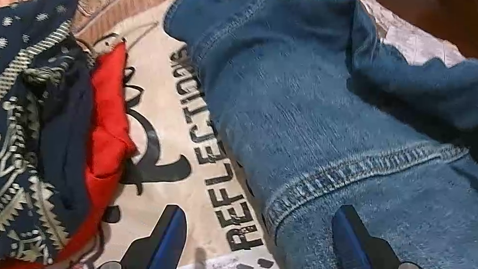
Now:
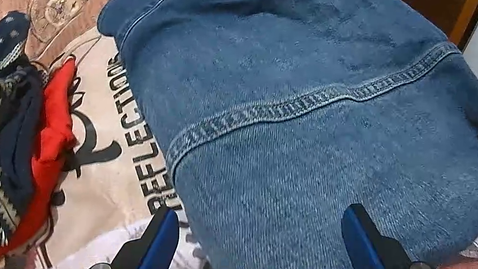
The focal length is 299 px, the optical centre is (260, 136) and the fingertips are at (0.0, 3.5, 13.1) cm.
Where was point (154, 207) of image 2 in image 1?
[233, 240]
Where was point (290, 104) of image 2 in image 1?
[395, 157]
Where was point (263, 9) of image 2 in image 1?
[355, 46]
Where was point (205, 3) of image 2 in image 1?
[301, 28]
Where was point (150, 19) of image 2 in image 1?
[238, 33]
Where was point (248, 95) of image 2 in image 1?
[359, 142]
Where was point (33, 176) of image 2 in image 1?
[88, 192]
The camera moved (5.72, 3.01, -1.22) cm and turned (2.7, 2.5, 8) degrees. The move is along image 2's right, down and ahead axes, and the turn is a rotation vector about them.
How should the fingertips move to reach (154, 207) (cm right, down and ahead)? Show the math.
Same point in image 1: (233, 240)
Lens distortion: too large to triangulate
Depth by eye ≈ 18.9 cm
Right of the camera ≈ -7.2 cm
Down from the camera ≈ 4.8 cm
From the fingertips = (right, down, depth) - fingertips = (-7.2, 4.8, 18.9) - (0.0, 3.5, 13.1) = (-7.2, 1.3, 5.8) cm
Between the fingers? no
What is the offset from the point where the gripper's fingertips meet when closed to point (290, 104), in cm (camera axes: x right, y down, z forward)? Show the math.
Same point in image 1: (395, 157)
Lens distortion: too large to triangulate
Depth by eye ≈ 16.7 cm
Right of the camera = (x - centre x) · depth / focal length = (290 - 260) · 16.7 / 299 = 1.7 cm
Down from the camera = (y - centre y) · depth / focal length = (104 - 136) · 16.7 / 299 = -1.8 cm
From the fingertips = (right, down, depth) - fingertips = (1.7, -1.8, 16.7) - (0.0, 3.5, 13.1) = (1.7, -5.3, 3.6) cm
Between the fingers? no
